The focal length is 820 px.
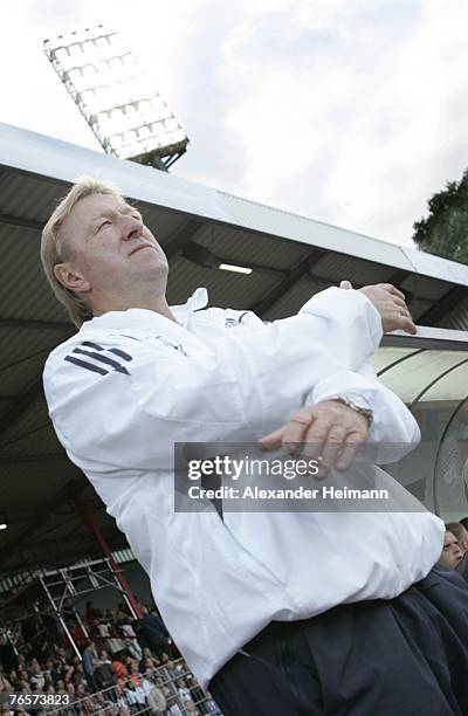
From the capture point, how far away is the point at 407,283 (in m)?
18.4

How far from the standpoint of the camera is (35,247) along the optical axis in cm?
1169

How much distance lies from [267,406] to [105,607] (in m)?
31.4

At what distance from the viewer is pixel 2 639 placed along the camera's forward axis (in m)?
21.8

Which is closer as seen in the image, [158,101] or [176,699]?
[176,699]

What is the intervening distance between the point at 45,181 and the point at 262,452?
29.6 feet

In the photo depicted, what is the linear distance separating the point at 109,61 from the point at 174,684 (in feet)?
65.6

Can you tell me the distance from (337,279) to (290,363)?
52.3 ft

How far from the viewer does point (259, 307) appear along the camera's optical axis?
16.9 m

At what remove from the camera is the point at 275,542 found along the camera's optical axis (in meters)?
1.44

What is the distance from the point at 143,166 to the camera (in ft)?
34.6

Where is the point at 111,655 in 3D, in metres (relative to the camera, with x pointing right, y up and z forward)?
(-2.97, -7.22, 19.95)

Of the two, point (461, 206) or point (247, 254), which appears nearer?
point (247, 254)

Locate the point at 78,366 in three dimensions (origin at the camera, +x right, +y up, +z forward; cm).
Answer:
(-30, -2, 159)

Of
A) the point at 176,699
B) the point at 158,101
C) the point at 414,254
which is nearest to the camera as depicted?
the point at 176,699

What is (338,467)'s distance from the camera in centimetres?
132

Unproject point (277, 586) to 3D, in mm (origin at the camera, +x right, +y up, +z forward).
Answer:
(75, -388, 1396)

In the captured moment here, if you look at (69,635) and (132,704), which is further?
(69,635)

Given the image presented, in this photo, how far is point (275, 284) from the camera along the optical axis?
16.4m

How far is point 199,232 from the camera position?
525 inches

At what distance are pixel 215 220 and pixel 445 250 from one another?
3809cm

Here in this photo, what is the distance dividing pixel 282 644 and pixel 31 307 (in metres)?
12.5

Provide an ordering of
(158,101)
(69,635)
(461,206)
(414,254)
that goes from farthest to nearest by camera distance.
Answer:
1. (461,206)
2. (158,101)
3. (69,635)
4. (414,254)
